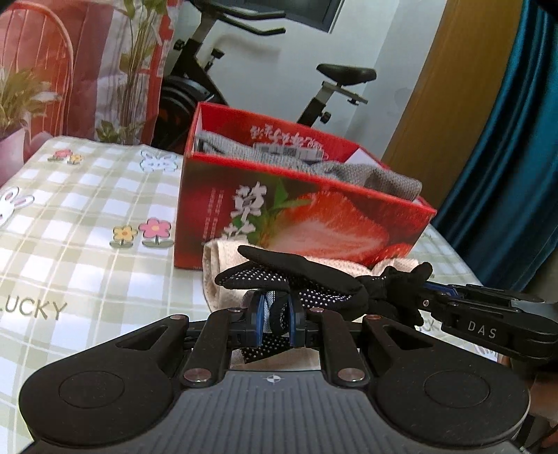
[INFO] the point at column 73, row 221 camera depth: 0.253 metres.
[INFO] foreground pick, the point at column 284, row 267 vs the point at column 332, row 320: The point at column 332, row 320.
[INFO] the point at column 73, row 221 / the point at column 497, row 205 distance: 1.095 metres.
